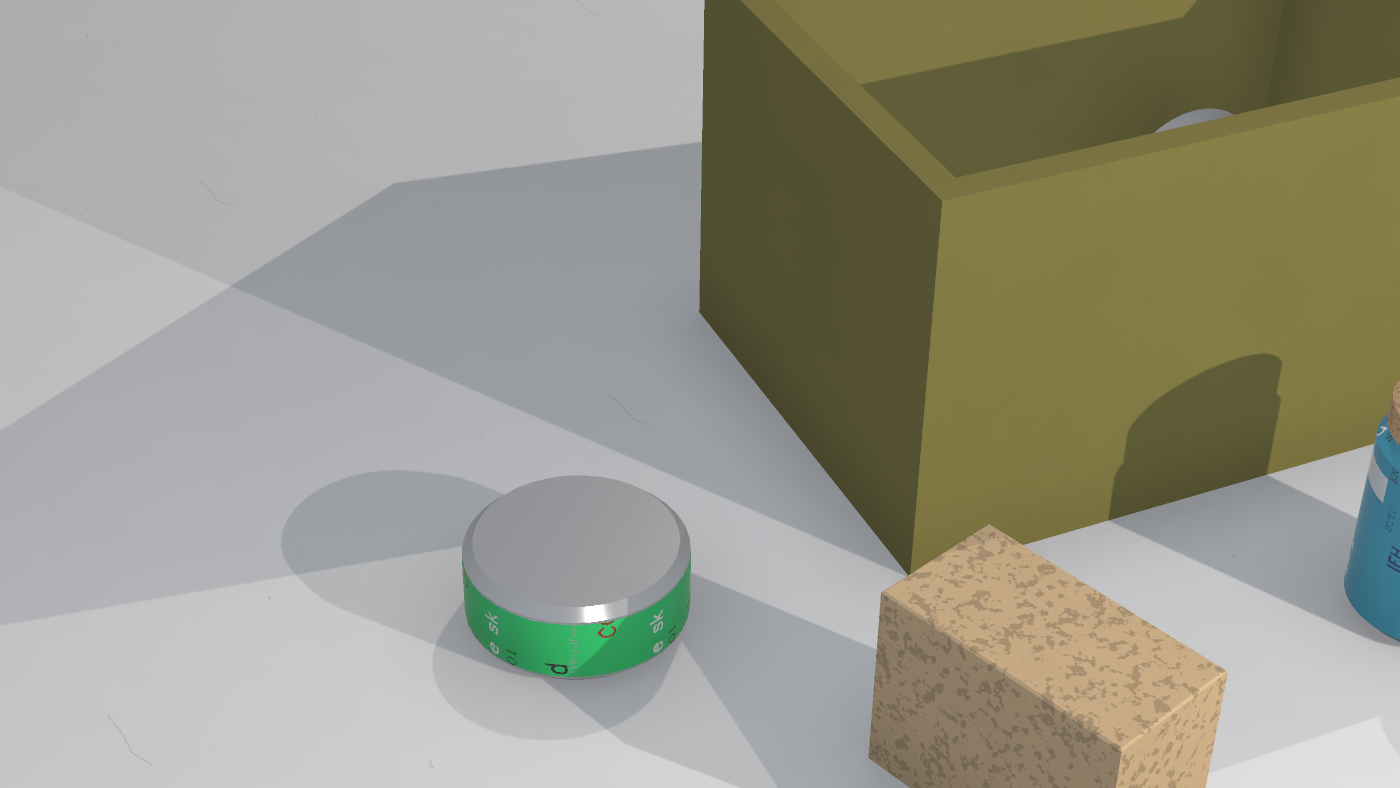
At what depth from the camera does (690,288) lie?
1.087 m

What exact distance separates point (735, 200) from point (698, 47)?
0.296 meters

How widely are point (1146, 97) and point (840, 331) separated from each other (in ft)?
0.819

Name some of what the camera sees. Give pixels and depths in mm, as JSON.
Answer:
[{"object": "can", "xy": [576, 577], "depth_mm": 867}]

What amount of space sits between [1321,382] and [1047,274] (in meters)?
0.163

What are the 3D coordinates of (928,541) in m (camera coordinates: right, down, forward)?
(0.088, 0.057, 0.917)

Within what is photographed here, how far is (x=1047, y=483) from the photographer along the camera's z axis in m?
0.927

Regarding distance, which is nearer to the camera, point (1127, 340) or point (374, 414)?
point (1127, 340)

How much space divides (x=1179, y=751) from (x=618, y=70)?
59.6 cm

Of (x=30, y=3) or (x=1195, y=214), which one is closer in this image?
(x=1195, y=214)

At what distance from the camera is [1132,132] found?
110.4 cm

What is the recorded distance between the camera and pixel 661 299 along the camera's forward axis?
1079 millimetres

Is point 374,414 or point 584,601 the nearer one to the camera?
point 584,601

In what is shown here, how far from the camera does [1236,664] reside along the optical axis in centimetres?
88.6

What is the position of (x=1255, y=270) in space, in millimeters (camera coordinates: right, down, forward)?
(212, -47, 910)

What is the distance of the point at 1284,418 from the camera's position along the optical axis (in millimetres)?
965

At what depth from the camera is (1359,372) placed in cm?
96.9

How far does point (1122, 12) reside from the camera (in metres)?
1.062
